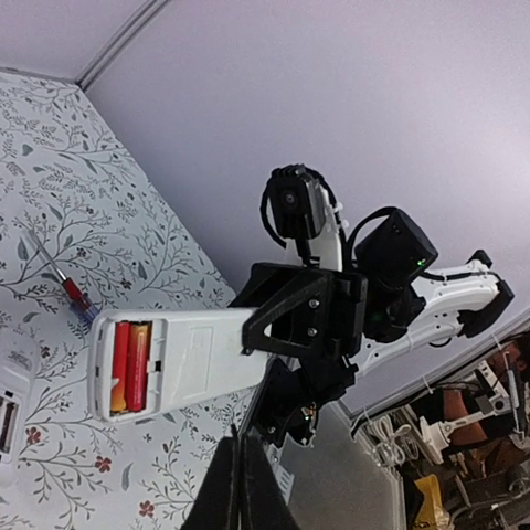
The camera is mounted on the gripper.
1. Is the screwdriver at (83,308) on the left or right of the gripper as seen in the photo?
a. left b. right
a. left
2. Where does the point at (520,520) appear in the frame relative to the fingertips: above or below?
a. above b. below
b. below
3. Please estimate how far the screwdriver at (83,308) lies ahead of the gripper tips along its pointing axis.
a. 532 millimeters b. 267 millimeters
b. 267 millimeters
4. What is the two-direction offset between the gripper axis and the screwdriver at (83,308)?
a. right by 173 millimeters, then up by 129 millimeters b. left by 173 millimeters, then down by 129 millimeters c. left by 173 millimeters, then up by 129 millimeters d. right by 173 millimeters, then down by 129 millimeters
b. left by 173 millimeters, then down by 129 millimeters
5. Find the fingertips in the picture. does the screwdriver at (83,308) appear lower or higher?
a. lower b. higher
b. higher
